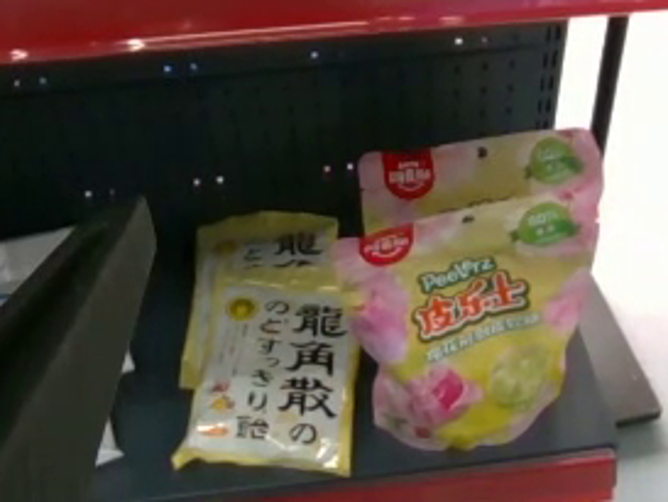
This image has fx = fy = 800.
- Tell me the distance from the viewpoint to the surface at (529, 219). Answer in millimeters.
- 505 millimeters
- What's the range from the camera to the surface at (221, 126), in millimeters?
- 749 millimeters
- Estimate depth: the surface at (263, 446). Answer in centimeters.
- 60.5 centimeters
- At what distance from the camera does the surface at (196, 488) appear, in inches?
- 23.7 inches
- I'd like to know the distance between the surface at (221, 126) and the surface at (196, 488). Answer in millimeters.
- 323 millimeters
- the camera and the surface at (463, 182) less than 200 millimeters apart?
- Nope
